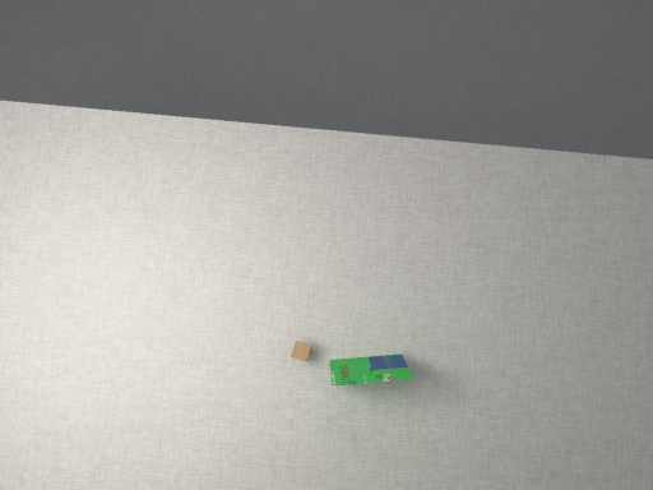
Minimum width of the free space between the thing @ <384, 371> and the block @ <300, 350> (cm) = 3.4
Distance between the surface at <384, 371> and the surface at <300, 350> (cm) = 13.8
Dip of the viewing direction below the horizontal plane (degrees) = 78
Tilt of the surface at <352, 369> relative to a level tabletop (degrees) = 68
